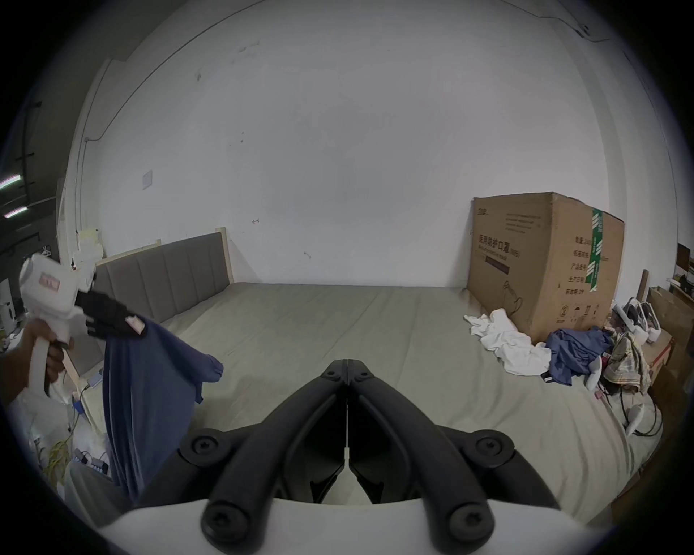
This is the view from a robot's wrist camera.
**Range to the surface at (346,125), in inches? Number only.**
35.8

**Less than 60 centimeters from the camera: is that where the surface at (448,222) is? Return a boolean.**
false

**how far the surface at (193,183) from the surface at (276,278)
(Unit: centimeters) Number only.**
101.2

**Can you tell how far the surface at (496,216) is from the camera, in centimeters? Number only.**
69.4

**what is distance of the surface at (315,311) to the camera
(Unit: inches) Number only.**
33.4

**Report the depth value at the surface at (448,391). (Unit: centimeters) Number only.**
40.2

